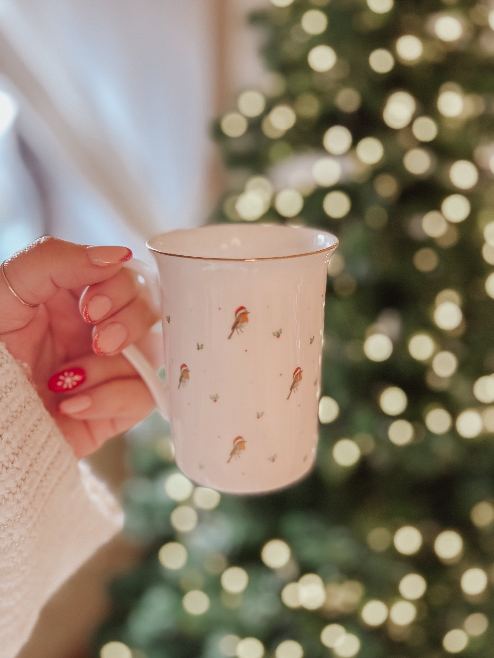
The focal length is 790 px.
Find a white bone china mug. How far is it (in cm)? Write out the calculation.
Location: (240, 352)
Edges: (240, 492), (242, 224)
Size in the image = sqrt((242 - 240)**2 + (492 - 224)**2) = 268 px
True size ~ 11.2 cm
Depth = focal length * true size / size in the image = 790 * 11.2 / 268 = 33.0 cm
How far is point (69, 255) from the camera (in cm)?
32.7
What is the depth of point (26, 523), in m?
0.34
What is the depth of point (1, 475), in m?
0.33
